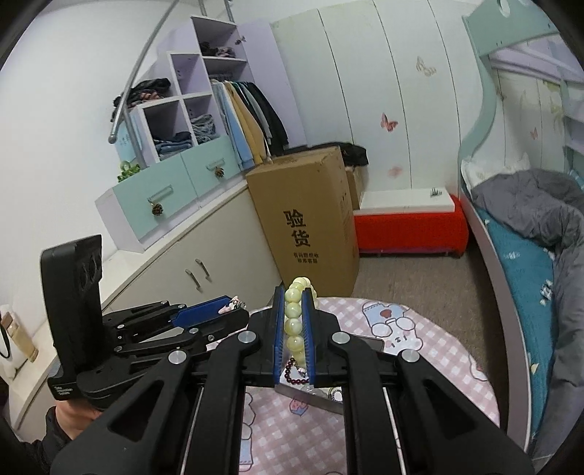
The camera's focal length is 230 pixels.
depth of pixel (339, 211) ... 1.072 meters
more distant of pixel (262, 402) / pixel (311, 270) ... pixel (311, 270)
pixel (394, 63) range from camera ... 1.017 meters
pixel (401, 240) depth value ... 1.340 meters
